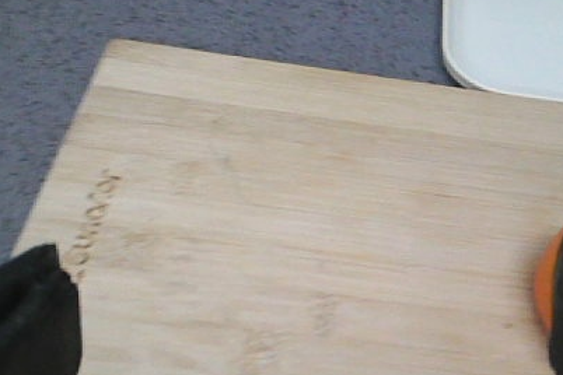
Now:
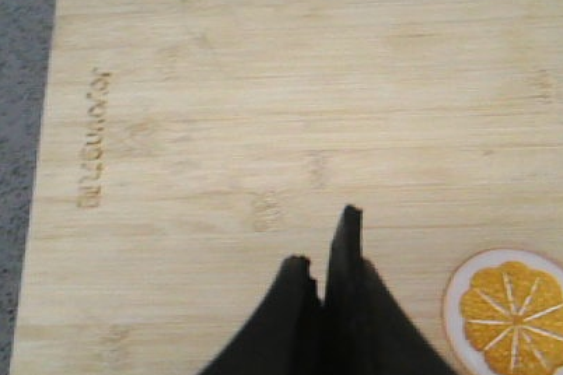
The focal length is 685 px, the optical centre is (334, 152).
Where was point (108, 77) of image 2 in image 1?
[117, 181]
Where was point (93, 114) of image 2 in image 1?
[90, 215]
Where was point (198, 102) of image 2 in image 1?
[207, 222]
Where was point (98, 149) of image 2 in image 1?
[85, 253]
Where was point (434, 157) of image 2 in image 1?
[452, 322]
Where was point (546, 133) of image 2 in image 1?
out of view
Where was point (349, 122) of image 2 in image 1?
[364, 269]
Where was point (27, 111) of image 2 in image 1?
[16, 202]
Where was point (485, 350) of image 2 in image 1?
out of view
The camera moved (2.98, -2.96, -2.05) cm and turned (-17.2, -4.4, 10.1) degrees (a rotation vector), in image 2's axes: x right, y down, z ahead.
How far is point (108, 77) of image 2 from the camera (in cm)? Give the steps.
In image 1: (117, 181)
Lens distortion: small
With the camera's turn undone = (117, 181) rotated by (17.2, 4.4, -10.1) degrees = (159, 8)
Shift in y = 8 − 77 = -69 px
Pixels from centre = 8 − 152 = -144 px
Depth = (focal length × move down − pixels from centre × move ahead) / shift = (685 × (-2.96) − (-144) × (-2.05)) / (-69) = (-2027.6 − 295.2) / (-69) = -2322.8 / (-69) = 33.7 cm
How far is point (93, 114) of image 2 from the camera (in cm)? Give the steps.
In image 1: (90, 215)
Lens distortion: small
With the camera's turn undone = (90, 215) rotated by (17.2, 4.4, -10.1) degrees = (142, 46)
Shift in y = 46 − 114 = -68 px
Pixels from centre = 46 − 152 = -106 px
Depth = (focal length × move down − pixels from centre × move ahead) / shift = (685 × (-2.96) − (-106) × (-2.05)) / (-68) = (-2027.6 − 217.3) / (-68) = -2244.9 / (-68) = 33.0 cm
